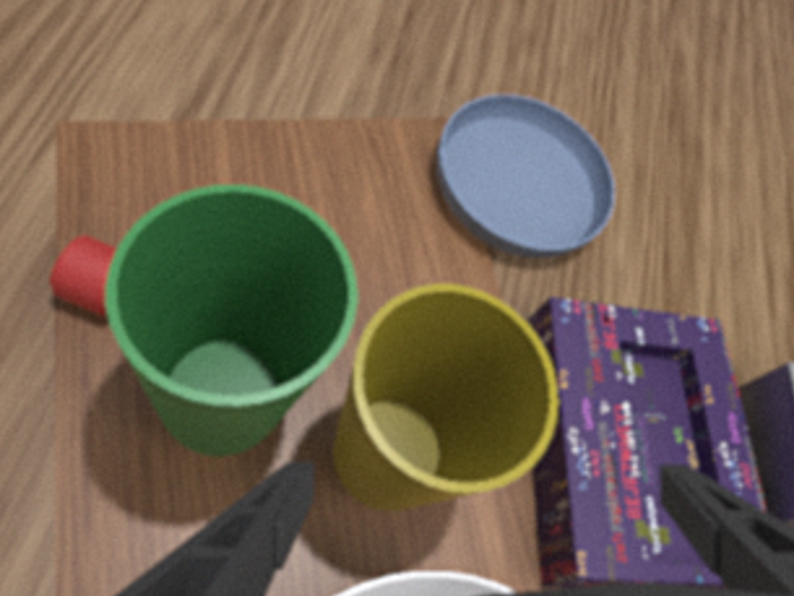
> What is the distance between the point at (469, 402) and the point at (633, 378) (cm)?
10.2
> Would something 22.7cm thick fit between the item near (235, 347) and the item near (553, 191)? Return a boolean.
False
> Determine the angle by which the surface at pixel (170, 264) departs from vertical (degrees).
6
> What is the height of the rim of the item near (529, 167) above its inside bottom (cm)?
1.6
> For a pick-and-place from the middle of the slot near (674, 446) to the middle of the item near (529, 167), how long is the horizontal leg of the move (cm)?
16.9
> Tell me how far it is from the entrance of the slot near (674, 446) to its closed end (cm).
1.4
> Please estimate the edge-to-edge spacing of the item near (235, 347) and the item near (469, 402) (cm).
0.6
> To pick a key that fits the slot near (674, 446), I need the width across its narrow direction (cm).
4.2
